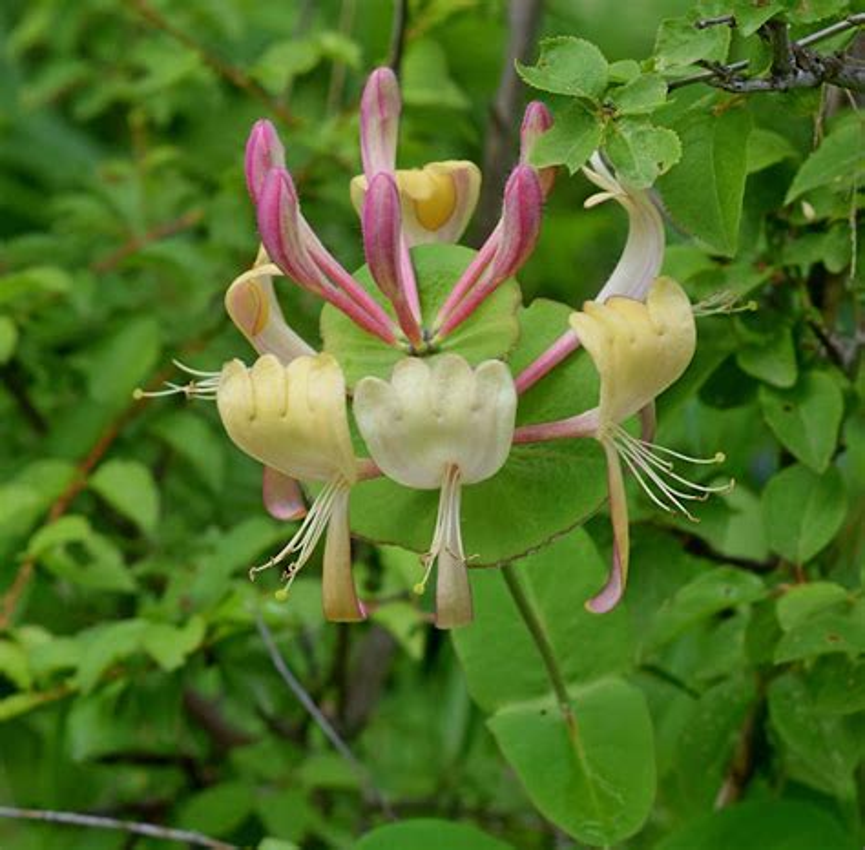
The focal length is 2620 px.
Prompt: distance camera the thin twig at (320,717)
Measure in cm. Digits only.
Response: 34.9

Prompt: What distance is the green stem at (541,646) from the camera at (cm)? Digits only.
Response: 30.3

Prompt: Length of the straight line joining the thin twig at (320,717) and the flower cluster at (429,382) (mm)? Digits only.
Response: 105

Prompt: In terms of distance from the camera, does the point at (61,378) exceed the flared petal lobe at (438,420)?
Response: yes

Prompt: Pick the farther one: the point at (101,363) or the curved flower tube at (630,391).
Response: point at (101,363)

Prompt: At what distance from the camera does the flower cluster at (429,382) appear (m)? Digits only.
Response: 0.255

